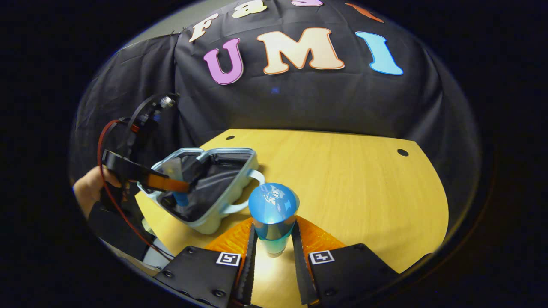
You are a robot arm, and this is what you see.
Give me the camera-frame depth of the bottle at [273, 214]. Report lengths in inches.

3.2 in

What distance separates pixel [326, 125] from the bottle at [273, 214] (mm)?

659 mm

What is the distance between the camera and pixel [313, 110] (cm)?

61.5 cm

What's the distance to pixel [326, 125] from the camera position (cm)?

64.3 cm

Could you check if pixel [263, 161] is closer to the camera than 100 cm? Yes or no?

Yes

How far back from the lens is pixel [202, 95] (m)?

0.747 m

